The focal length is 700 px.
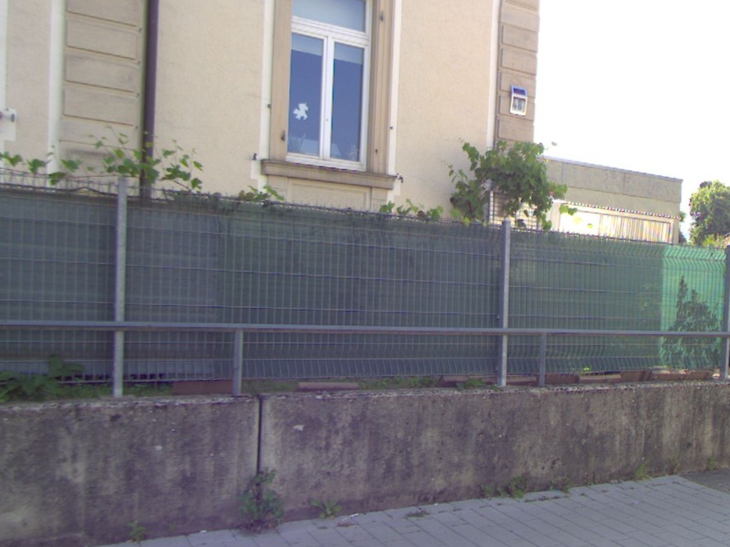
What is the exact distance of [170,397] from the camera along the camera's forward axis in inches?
150

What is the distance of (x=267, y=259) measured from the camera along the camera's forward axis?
4.23m

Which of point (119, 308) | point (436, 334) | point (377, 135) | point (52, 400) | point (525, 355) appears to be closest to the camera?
point (52, 400)

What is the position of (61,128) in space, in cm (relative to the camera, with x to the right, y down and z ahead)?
(-256, -119, 629)

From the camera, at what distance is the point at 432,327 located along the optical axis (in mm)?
4696

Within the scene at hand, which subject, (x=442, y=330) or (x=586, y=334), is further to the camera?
(x=586, y=334)

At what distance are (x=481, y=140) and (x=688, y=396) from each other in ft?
14.2

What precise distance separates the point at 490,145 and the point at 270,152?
2.51m

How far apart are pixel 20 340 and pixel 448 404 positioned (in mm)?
2480

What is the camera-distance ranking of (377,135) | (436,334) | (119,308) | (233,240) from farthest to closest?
1. (377,135)
2. (436,334)
3. (233,240)
4. (119,308)

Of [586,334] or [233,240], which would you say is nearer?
[233,240]

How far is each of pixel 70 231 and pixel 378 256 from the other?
1.79 metres

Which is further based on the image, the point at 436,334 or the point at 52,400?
the point at 436,334

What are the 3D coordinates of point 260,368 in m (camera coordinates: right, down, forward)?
(-0.62, 0.54, 4.23)

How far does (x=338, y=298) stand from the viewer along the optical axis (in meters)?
4.45

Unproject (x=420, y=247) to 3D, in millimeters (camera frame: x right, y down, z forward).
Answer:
(378, -166, 4710)

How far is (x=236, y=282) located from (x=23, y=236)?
1094 mm

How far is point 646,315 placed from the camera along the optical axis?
218 inches

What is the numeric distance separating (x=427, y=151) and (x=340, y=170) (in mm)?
1199

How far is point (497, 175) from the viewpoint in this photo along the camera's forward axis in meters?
8.01

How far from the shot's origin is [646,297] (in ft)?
18.4

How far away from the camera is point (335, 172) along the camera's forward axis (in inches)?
309

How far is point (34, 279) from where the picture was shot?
3.74 metres
